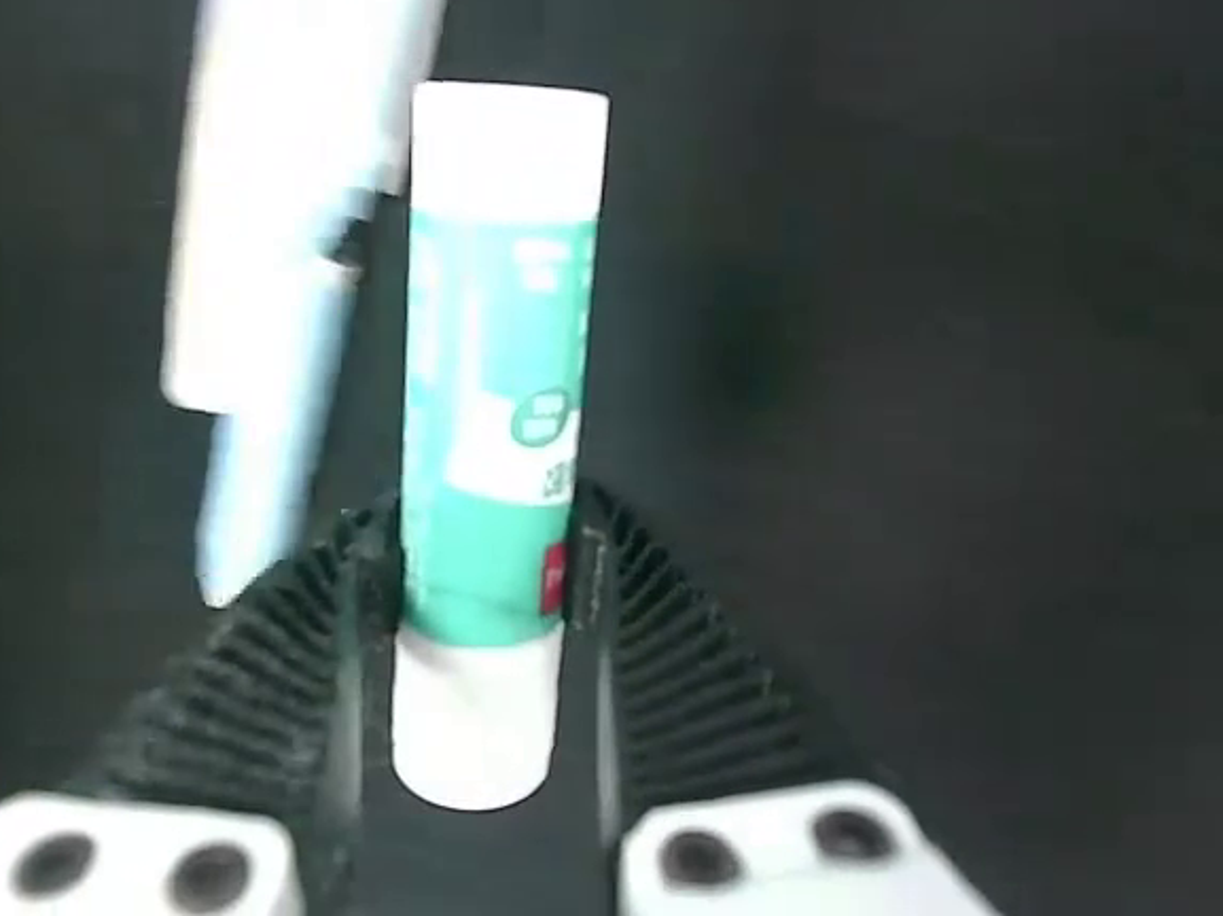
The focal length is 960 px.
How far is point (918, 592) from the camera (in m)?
0.20
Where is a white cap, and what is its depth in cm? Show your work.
Position in the image: (471, 724)
Edges: (393, 710), (554, 719)
Apparent span = √((554 - 393)² + (719 - 710)²) = 161 px
Actual span ≈ 2.3 cm
Distance from the camera = focal length · actual span / apparent span = 960 · 2.3 / 161 = 13.7 cm
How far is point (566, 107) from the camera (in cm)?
10.8
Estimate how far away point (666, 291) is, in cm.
18.1
